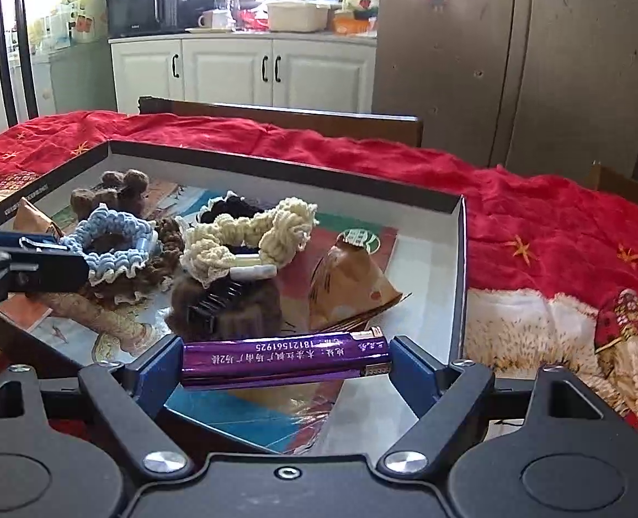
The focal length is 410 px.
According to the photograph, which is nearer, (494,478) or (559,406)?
(494,478)

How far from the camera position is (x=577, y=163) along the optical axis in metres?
1.07

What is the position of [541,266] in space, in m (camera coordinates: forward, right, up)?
(0.273, 0.165, -0.007)

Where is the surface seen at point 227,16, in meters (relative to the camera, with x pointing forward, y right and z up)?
(1.583, -0.394, 1.089)

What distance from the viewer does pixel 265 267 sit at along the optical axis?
18.6 cm

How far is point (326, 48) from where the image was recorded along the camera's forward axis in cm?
145.9

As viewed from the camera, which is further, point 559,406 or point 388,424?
point 388,424

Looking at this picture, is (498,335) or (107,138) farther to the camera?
(107,138)

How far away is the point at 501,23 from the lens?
3.096ft

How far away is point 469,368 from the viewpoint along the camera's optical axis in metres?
0.10

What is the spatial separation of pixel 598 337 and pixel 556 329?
0.03 metres

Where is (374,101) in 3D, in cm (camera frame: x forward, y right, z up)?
(118.7, 17.5, 47.7)

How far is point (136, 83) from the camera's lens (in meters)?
1.76

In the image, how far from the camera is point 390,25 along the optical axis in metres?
1.04

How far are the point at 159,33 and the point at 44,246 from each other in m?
1.86

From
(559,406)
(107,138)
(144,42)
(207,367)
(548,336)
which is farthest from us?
(144,42)

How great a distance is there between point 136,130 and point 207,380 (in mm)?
442

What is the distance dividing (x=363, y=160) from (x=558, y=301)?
0.776ft

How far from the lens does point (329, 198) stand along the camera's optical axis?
30.0cm

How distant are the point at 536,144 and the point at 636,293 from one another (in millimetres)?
1016

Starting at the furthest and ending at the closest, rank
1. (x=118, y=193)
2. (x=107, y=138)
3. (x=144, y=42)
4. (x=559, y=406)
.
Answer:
(x=144, y=42) > (x=107, y=138) > (x=118, y=193) > (x=559, y=406)

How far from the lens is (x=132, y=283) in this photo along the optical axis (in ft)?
0.71

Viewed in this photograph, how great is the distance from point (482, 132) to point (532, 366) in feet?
3.60
